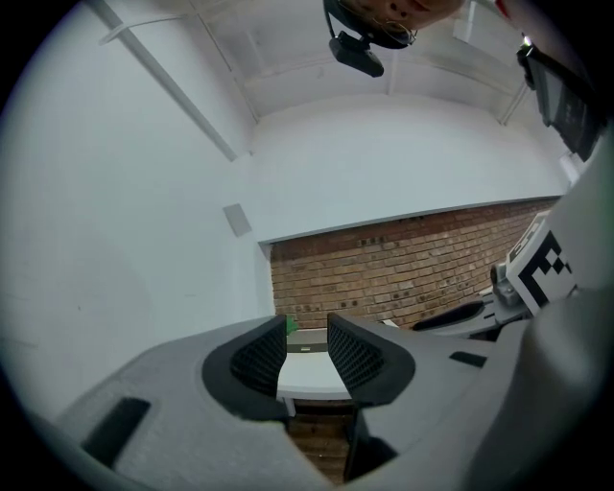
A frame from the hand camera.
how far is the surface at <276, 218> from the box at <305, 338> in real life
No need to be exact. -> Approximately 79cm.
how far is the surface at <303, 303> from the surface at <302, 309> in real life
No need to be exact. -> Approximately 4cm.
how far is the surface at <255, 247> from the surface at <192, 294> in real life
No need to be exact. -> Approximately 51cm.
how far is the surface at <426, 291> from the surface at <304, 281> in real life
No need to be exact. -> Approximately 88cm.
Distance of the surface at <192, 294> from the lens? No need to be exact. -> About 58cm from the camera.
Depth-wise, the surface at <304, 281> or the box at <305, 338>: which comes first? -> The box at <305, 338> is closest.
